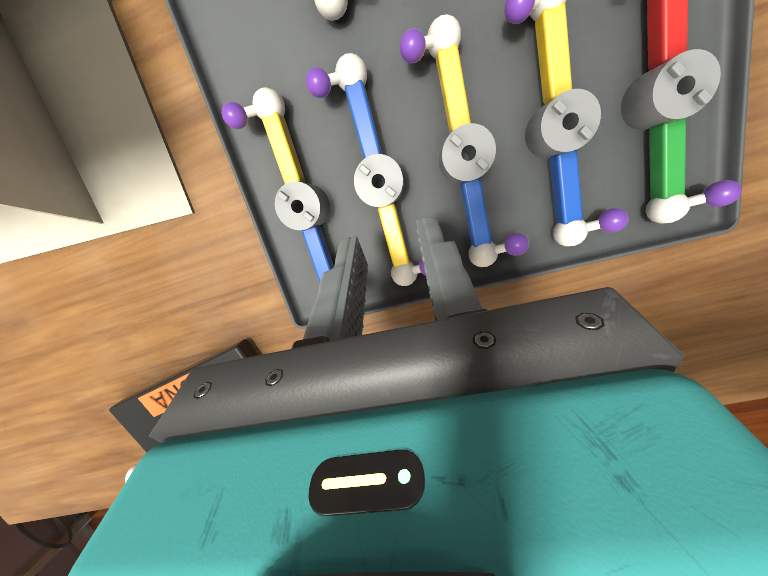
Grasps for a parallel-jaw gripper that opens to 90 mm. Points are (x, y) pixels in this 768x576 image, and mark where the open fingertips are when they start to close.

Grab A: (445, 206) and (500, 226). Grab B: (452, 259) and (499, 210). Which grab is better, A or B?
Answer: B

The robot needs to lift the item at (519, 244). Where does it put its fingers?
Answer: [[445, 210], [496, 190]]

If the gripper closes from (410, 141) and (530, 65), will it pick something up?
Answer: No

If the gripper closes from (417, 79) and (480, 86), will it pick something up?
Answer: No

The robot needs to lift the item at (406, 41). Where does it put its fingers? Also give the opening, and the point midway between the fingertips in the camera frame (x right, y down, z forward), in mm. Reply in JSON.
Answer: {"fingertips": [[420, 102], [478, 61]], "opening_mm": 40, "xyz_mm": [41, -129, 171]}

